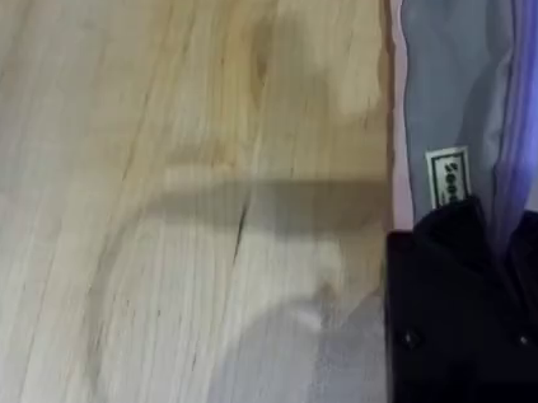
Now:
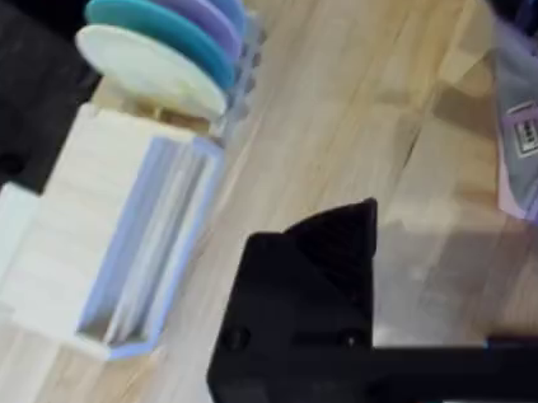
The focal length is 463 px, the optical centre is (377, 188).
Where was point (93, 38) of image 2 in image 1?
out of view
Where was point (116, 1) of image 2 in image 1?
out of view
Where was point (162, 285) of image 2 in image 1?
out of view
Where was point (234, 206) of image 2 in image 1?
out of view
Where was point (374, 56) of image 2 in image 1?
[152, 88]
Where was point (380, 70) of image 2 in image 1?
[167, 110]
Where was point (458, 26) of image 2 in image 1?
[276, 26]
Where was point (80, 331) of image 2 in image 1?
out of view
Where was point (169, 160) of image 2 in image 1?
out of view
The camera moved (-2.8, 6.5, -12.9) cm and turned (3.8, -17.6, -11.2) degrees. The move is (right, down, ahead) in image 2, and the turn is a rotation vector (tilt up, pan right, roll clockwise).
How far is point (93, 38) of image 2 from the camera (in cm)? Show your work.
Same point in image 1: out of view, so can't triangulate
Depth ≈ 33.9 cm
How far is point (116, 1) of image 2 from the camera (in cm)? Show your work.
Same point in image 1: out of view, so can't triangulate
Depth ≈ 32.4 cm
